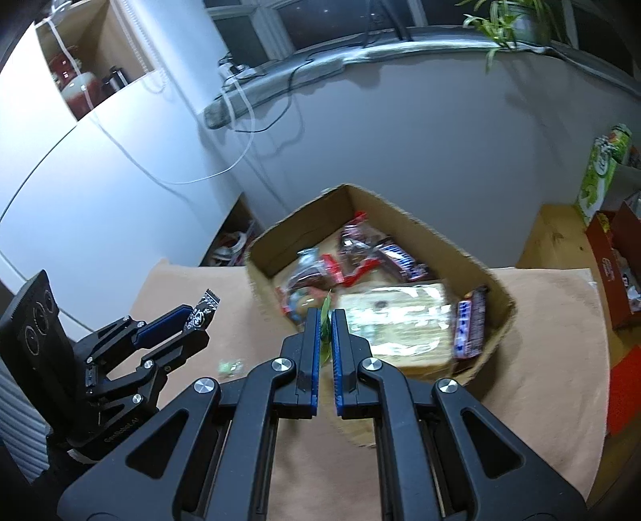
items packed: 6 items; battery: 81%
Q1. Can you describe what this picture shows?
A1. A robot gripper with blue-edged fingers reaches toward an open cardboard box of wrapped sweets on a tan covering, while another robot arm at the left holds a small dark wrapped item.

Q2. What's the distance to the spot at (x=204, y=307) from the camera position? Roughly is fine.
A2. 7 in

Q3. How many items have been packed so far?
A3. 6 items have been packed.

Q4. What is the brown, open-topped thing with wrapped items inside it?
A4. It is a cardboard box.

Q5. What depth would a depth sensor at the camera report for the spot at (x=230, y=367)? Roughly is fine.
A5. 11 in

Q6. In three-dimensional space, how far apart are the spot at pixel (x=138, y=346) and the spot at (x=204, y=307)? Roughly is fine.
A6. 3 in

